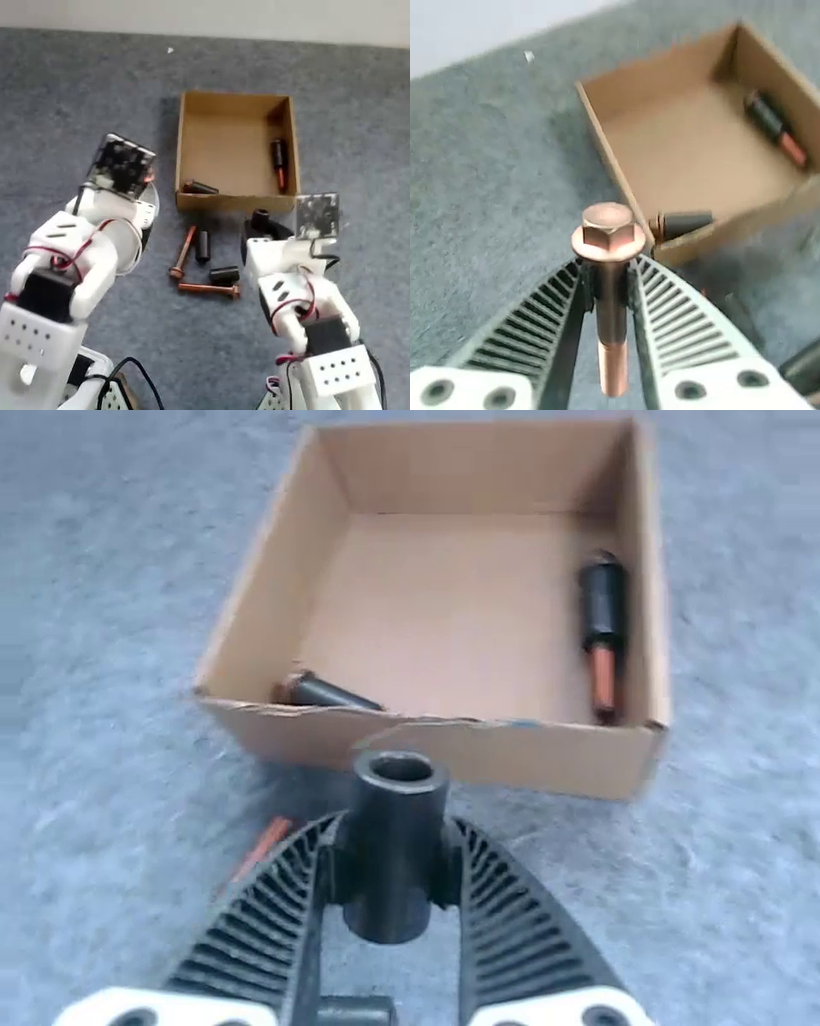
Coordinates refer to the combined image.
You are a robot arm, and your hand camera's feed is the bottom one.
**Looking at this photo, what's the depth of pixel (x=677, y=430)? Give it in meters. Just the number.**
0.309

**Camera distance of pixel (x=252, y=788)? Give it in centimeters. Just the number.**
23.2

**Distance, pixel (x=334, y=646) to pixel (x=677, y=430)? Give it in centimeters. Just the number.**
21.8

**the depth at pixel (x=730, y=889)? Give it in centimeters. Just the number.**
18.6

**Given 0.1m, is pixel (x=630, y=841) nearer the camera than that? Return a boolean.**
False

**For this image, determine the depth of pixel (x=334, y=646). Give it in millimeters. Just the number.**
262

